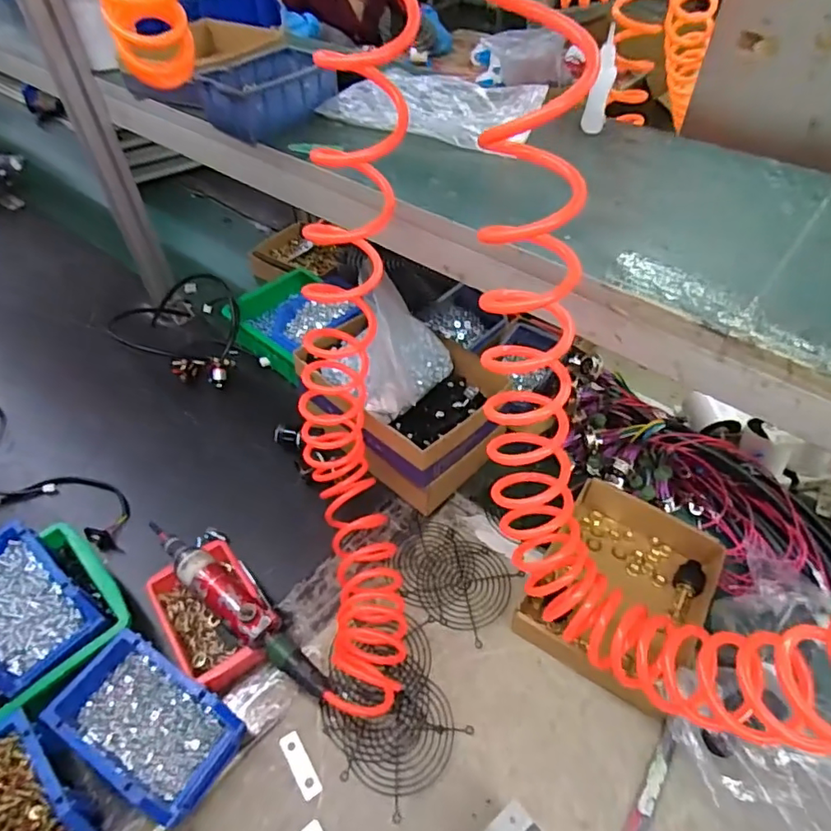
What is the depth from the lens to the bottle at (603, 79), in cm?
59.0
